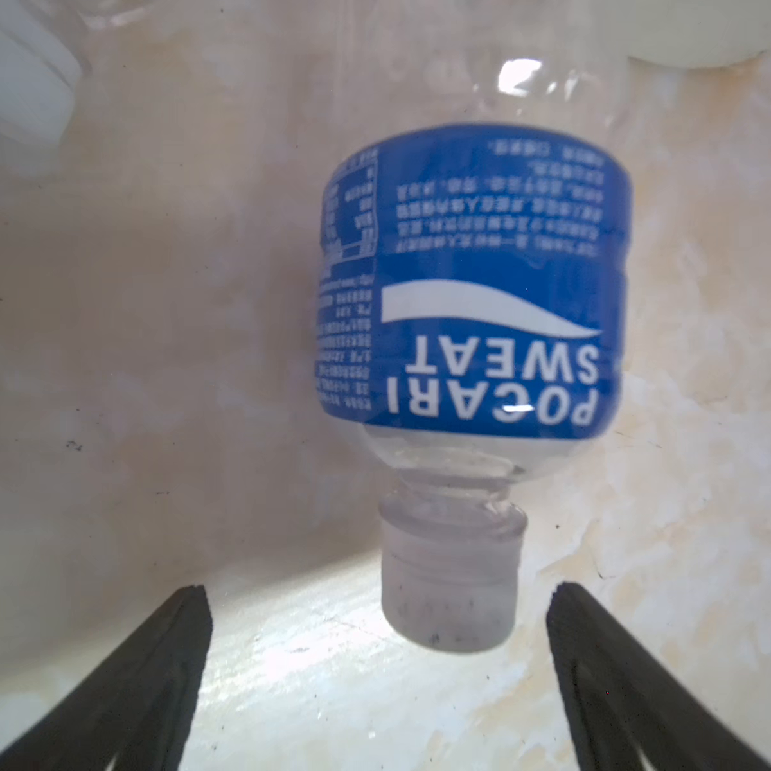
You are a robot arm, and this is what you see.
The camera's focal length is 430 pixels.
Q1. Tell me the horizontal and vertical moves to align the end effector with the blue label located at (472,293). (in millimeters) No need to be exact.
A1. right: 15 mm / up: 68 mm

